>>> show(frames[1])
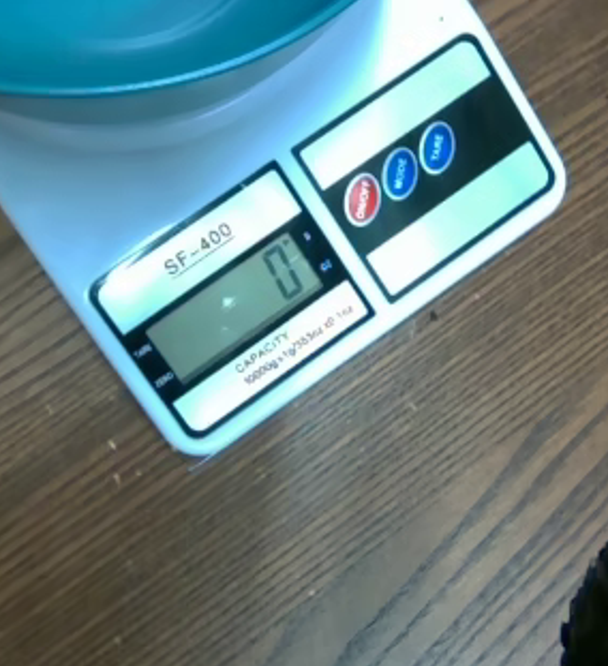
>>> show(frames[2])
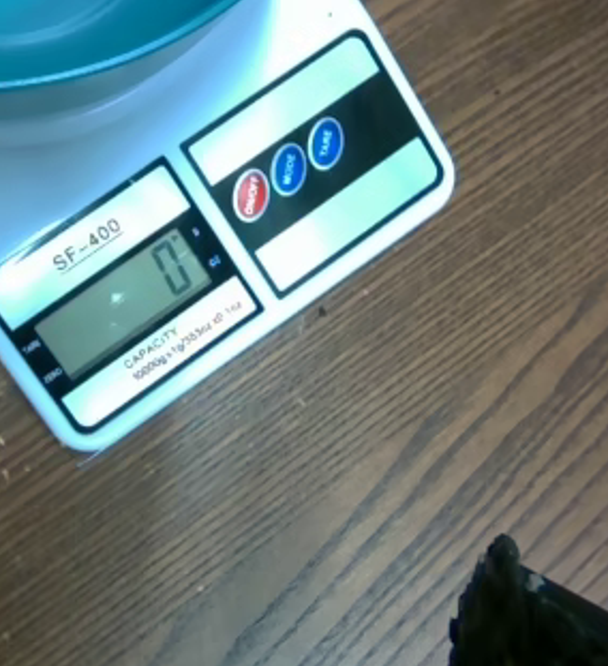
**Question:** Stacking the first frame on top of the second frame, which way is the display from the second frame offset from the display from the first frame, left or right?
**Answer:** left

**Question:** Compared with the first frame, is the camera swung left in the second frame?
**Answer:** no

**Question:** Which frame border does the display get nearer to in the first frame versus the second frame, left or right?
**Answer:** right

